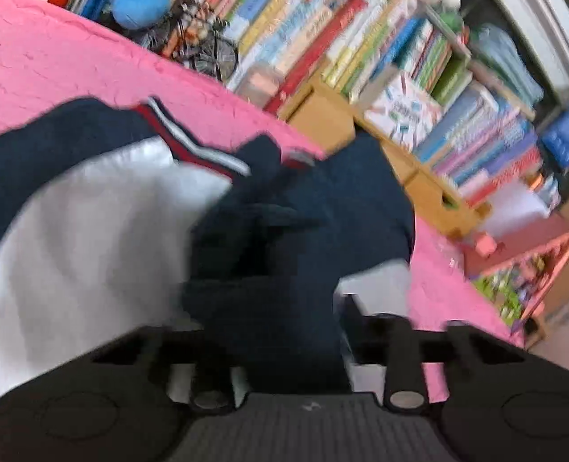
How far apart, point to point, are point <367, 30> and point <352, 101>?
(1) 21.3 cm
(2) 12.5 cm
2
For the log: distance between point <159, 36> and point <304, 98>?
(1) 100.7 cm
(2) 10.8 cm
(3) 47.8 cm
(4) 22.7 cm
4
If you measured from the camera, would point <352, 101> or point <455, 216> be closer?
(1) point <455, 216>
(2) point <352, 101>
2
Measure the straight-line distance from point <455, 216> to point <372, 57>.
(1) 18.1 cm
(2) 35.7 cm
2
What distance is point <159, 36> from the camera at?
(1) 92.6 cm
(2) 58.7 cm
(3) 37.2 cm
3
